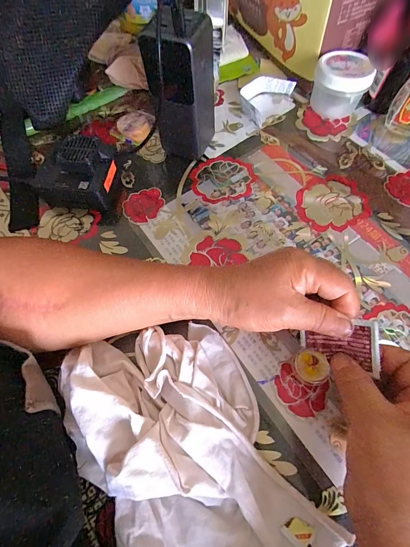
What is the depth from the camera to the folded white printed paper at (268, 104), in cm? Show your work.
Edge pixels: (241, 104), (294, 104)
Real size across the line of sight: about 7.1 cm
Size in pixels = 294 - 241 = 53 px
Focal length: about 290 px
Depth = focal length * real size / size in pixels = 290 * 7.1 / 53 = 38.8 cm
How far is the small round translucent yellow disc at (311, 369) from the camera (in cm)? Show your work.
Edge pixels: (294, 367), (329, 367)
Real size across the line of sight: about 3.0 cm
Size in pixels = 329 - 294 = 35 px
Depth = focal length * real size / size in pixels = 290 * 3.0 / 35 = 24.9 cm
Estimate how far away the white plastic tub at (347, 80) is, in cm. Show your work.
Edge pixels: (340, 50), (340, 118)
Real size across the line of sight: about 8.6 cm
Size in pixels = 118 - 50 = 68 px
Depth = focal length * real size / size in pixels = 290 * 8.6 / 68 = 36.7 cm
